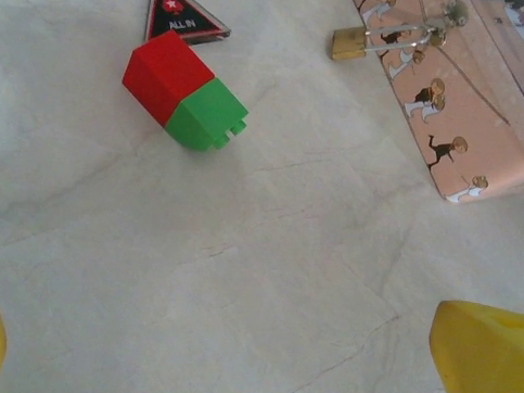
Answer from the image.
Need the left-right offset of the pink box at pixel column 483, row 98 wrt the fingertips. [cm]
right: 18.7 cm
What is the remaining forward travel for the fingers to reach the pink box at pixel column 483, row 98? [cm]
21.4 cm
